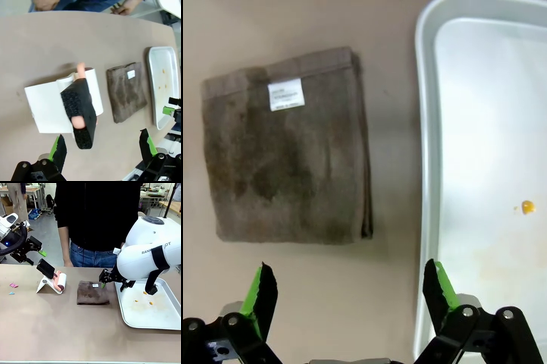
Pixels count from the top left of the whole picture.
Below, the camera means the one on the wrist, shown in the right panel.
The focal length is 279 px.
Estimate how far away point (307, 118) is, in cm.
22.5
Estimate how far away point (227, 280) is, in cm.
29.1
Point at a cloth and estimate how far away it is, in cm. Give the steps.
Position in the image: (290, 148)
Edges: (276, 63), (297, 242)
Size in the image = sqrt((297 - 276)^2 + (242 - 63)^2) = 180 px
Actual size ≈ 16.0 cm
Distance from the camera = focal length * actual size / size in the image = 279 * 16.0 / 180 = 24.8 cm
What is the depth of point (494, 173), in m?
0.205
